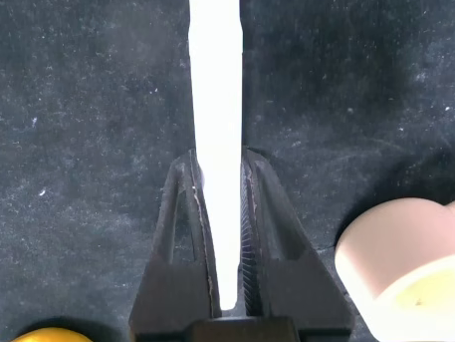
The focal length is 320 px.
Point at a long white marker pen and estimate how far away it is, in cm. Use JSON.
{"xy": [215, 76], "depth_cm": 9.7}
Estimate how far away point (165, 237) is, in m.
0.088
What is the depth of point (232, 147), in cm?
10.7
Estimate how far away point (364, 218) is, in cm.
13.8
